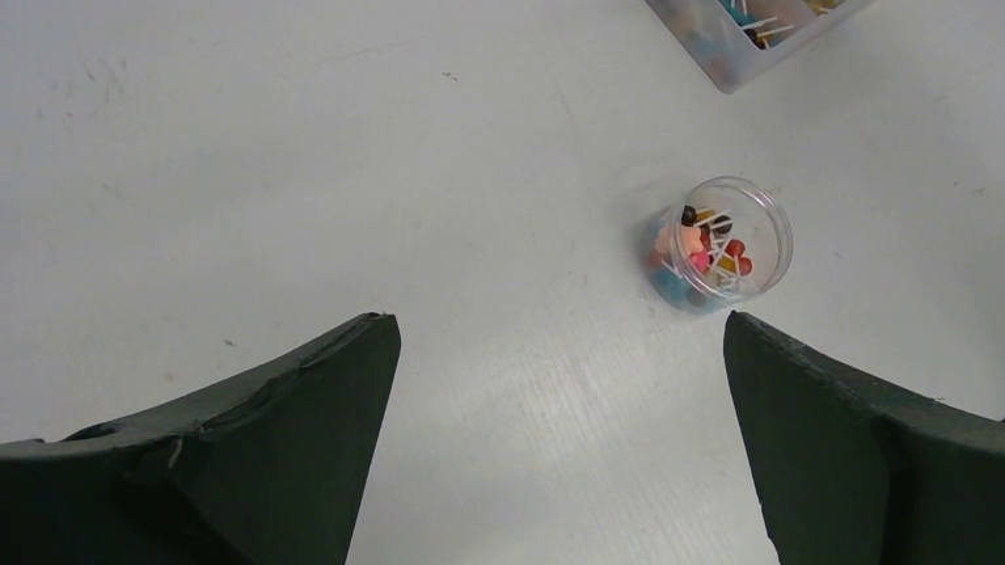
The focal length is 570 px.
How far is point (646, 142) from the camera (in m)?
0.447
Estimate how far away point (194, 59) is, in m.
0.389
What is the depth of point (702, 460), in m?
0.382
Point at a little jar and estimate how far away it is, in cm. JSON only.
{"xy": [716, 247], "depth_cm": 39.2}
